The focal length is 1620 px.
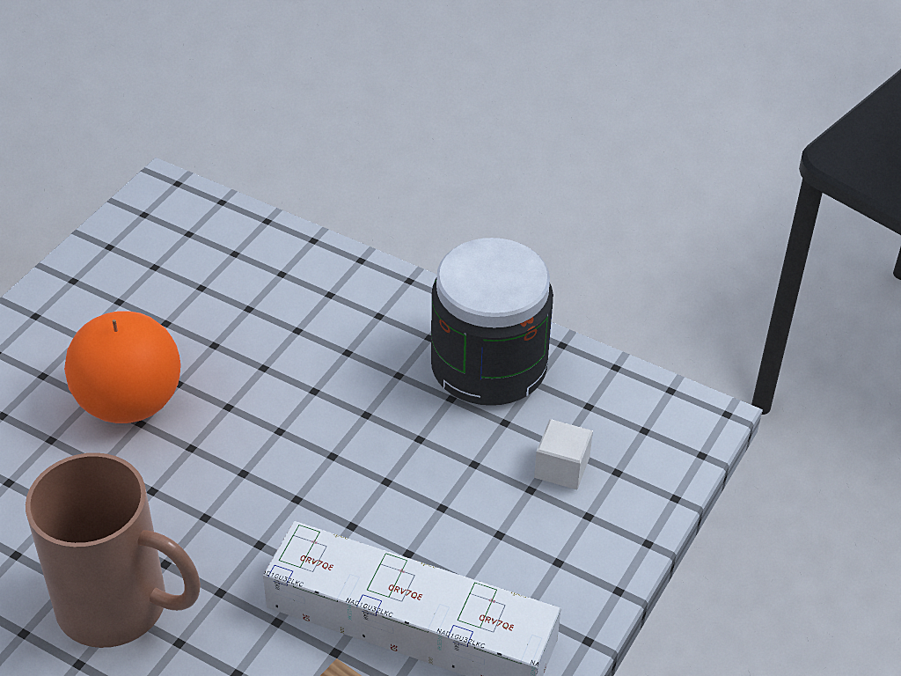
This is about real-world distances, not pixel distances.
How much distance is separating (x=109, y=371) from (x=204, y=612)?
0.187 metres

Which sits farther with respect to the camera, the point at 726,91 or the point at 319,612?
the point at 726,91

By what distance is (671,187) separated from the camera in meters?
2.654

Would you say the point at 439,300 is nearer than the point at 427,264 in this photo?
Yes

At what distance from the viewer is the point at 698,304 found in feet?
8.088

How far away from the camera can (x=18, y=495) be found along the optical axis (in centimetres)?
115.0

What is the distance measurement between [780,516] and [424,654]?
4.024 feet

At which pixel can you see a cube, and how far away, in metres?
(563, 454), 1.141 metres

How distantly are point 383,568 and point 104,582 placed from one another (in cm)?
18.0

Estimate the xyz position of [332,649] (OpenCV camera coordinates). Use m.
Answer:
(-0.078, 0.205, 1.065)

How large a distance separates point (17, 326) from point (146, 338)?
16.1 centimetres

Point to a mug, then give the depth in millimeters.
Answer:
(109, 569), 1007 millimeters

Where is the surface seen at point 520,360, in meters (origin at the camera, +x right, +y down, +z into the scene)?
(0.051, 0.016, 1.179)

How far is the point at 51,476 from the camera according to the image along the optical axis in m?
1.028

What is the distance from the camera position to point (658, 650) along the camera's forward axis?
80.26 inches

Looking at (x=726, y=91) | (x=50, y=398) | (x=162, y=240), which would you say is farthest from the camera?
(x=726, y=91)

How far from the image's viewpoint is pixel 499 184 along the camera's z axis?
2652mm

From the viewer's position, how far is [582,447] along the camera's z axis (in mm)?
1146

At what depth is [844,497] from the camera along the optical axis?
7.255 ft
